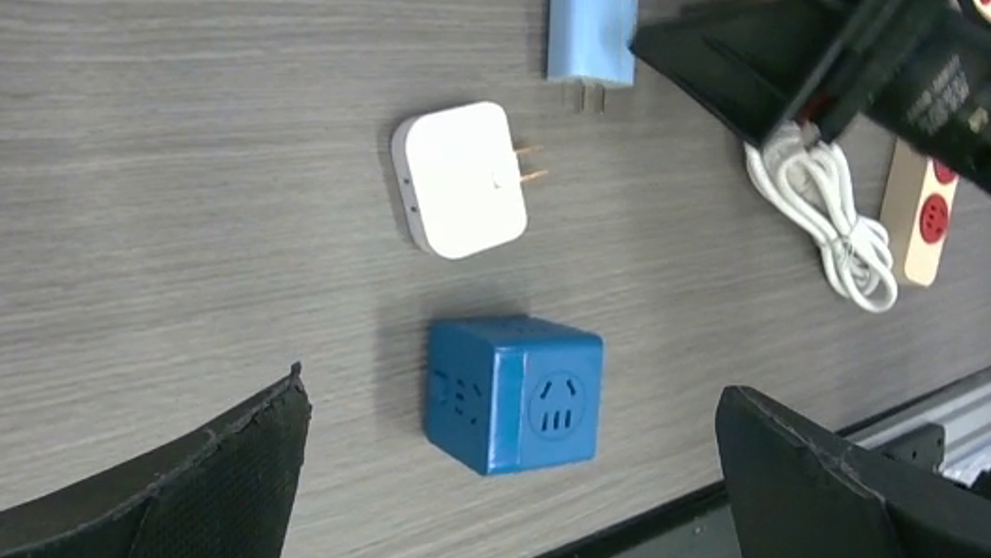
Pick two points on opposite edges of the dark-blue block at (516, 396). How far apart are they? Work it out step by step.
True size ≈ 7.9 cm
Endpoints: (427, 392), (600, 400)
Apparent size = √((600 − 427)² + (400 − 392)²) = 173 px
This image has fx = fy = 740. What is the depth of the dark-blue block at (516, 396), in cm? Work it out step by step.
Depth = focal length × true size ÷ apparent size = 740 × 7.9 ÷ 173 = 33.8 cm
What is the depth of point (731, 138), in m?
0.448
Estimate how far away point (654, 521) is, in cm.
45.7
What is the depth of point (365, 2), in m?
0.312
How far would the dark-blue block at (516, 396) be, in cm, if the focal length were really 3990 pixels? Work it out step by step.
Depth = focal length × true size ÷ apparent size = 3990 × 7.9 ÷ 173 = 182.2 cm
